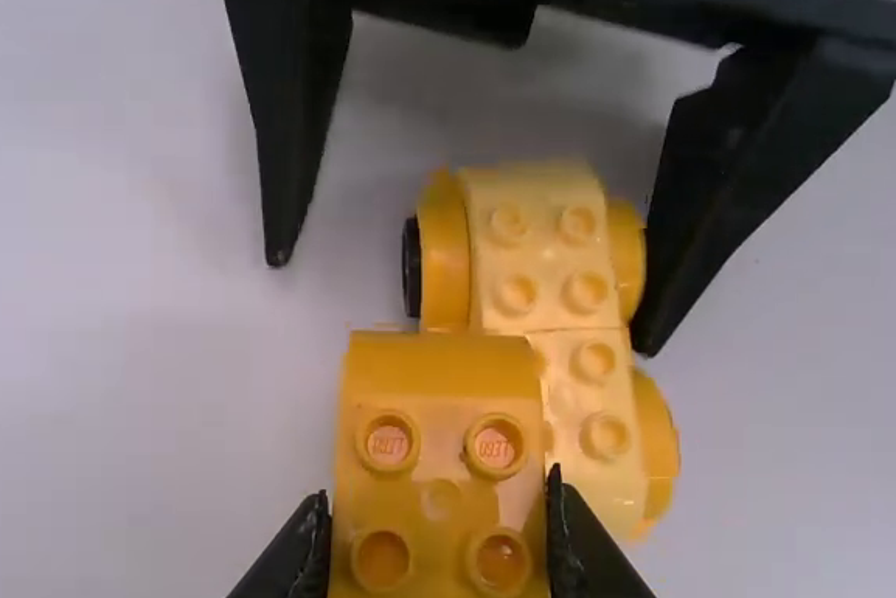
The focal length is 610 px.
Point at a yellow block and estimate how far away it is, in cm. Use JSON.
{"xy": [438, 567], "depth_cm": 8.6}
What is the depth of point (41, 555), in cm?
15.4
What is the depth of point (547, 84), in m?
0.200
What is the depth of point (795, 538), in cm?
16.6
